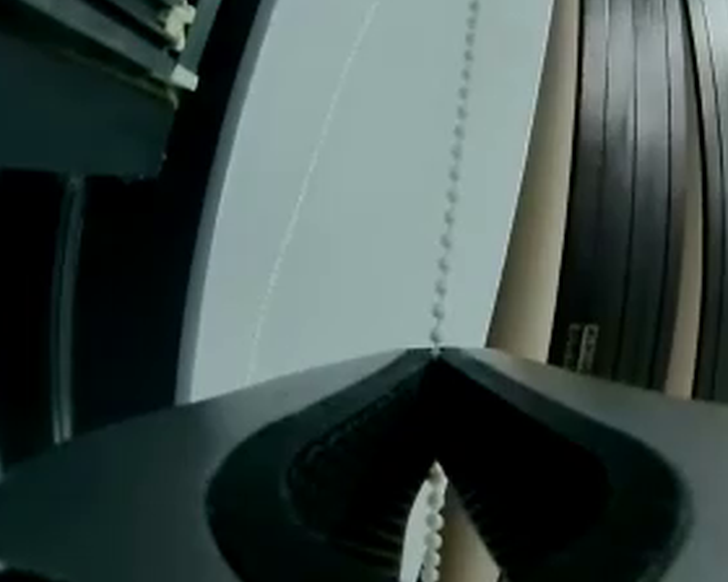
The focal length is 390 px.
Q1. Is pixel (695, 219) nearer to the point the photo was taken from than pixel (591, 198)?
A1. no

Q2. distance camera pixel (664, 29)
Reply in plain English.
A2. The camera is 38.9 cm from pixel (664, 29).

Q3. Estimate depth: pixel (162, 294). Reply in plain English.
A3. Somewhere near 32.6 cm.

